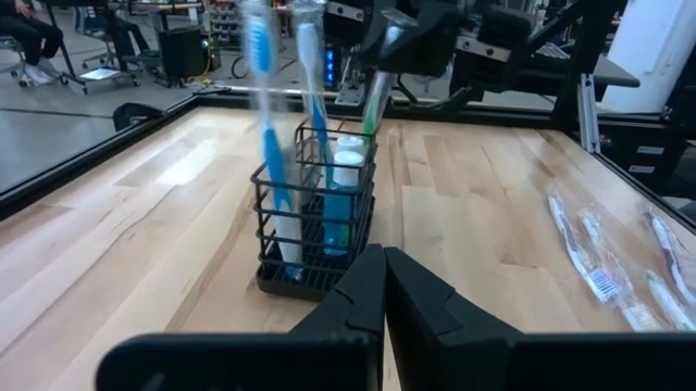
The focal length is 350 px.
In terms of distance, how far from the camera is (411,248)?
1.177 feet

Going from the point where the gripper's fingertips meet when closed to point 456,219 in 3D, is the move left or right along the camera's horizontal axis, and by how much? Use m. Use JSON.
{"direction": "right", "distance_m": 0.114}

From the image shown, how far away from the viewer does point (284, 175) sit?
0.25 metres

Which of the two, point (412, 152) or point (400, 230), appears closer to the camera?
point (400, 230)

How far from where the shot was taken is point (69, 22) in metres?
3.11

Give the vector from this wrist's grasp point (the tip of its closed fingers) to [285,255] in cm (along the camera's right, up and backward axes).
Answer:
(-6.0, -2.4, -16.3)

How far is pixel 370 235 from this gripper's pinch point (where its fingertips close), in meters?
0.26

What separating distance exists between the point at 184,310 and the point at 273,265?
71 millimetres

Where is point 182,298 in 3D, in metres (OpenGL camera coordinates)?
(-0.128, -0.075, -0.267)

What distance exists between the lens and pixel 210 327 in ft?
0.82

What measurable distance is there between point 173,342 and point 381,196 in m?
0.41

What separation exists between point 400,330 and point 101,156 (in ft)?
1.52

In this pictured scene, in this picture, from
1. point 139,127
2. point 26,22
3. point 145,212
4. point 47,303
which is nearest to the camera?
point 47,303

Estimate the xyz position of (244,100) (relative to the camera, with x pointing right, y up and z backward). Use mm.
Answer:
(-196, 183, -647)

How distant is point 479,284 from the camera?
326 millimetres

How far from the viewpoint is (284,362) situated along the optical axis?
1.41 inches

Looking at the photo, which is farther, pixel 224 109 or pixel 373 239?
pixel 224 109

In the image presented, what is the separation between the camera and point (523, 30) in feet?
0.89

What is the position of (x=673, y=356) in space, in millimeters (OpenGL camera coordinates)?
(33, -16, -36)

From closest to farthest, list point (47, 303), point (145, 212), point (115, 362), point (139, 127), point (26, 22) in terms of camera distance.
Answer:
point (115, 362) → point (47, 303) → point (145, 212) → point (139, 127) → point (26, 22)

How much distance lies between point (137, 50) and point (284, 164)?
3831 mm

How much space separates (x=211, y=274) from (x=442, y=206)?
27.4 centimetres

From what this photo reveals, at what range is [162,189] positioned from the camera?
38.5 cm

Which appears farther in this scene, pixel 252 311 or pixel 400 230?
pixel 400 230

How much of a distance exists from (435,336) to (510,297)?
0.29 metres

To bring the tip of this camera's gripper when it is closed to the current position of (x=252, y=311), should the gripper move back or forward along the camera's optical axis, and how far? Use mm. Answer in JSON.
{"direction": "forward", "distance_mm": 156}

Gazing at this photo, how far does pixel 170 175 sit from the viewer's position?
0.41 m
